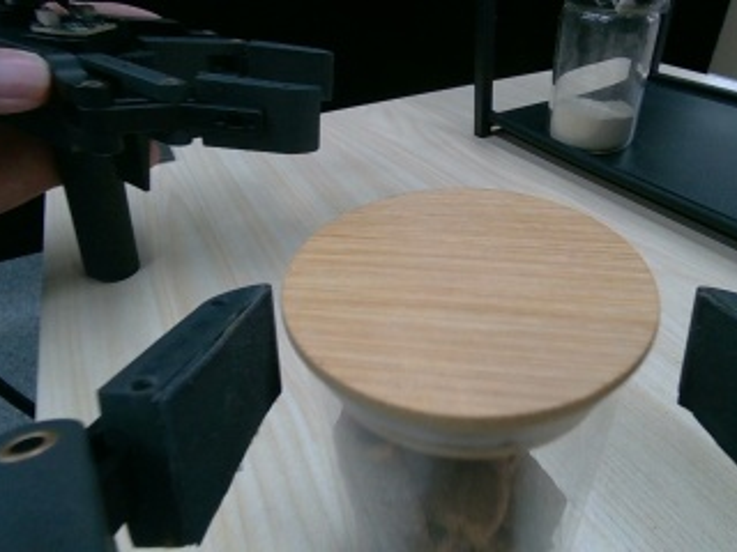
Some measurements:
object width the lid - 2.4 in
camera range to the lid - 3.4 in
